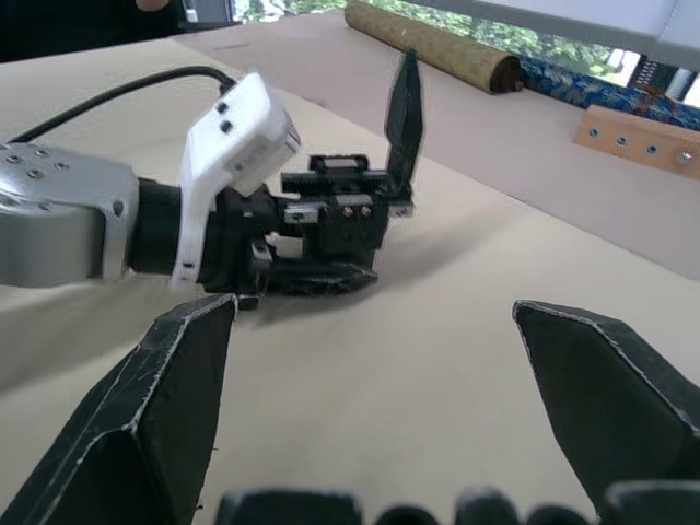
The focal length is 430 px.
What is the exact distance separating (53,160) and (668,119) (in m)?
0.516

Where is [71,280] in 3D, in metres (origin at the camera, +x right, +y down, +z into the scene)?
(-0.125, 0.008, 0.185)

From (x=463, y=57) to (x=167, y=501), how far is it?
0.585 m

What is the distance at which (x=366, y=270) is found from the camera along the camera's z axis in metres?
0.254

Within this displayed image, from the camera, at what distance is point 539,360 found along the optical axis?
0.302 feet

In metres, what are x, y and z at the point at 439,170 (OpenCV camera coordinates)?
(0.072, -0.079, 0.375)

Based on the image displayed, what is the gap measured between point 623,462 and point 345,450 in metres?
0.138

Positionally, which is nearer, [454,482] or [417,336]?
[454,482]

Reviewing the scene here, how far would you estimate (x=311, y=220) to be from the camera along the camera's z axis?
0.733ft

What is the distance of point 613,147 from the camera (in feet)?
1.366

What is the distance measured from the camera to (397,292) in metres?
0.261

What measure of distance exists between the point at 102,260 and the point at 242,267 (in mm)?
63

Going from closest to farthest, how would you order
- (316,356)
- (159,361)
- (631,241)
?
1. (159,361)
2. (316,356)
3. (631,241)

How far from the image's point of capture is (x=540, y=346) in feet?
0.298

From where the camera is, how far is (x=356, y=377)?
0.709 feet

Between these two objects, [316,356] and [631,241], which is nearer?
[316,356]

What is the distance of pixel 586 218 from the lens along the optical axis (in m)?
0.332

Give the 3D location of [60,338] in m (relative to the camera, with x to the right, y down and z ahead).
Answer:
(-0.158, 0.041, 0.224)

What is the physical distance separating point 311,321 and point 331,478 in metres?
0.086

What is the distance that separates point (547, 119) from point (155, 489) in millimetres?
515

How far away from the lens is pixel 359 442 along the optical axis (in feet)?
0.627

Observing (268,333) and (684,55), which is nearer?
(268,333)

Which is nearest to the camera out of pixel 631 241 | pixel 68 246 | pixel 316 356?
pixel 68 246
